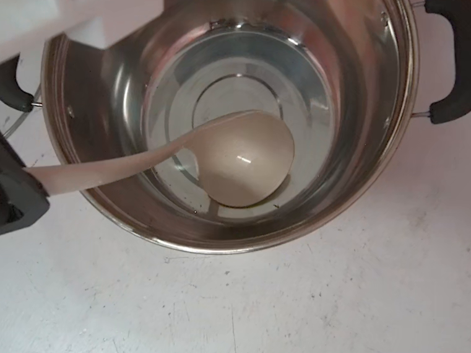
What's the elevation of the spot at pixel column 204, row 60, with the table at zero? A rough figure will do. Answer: Its height is 0 inches.
